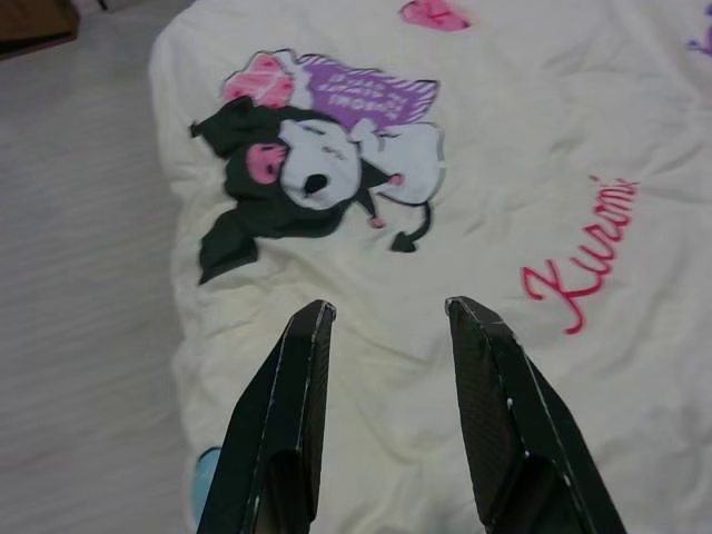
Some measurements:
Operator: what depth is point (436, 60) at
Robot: 16.4 in
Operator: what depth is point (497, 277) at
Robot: 11.1 in
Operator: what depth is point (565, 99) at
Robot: 15.1 in
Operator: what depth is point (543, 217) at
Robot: 11.9 in
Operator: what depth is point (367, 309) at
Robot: 11.3 in
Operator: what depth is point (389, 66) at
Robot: 16.2 in
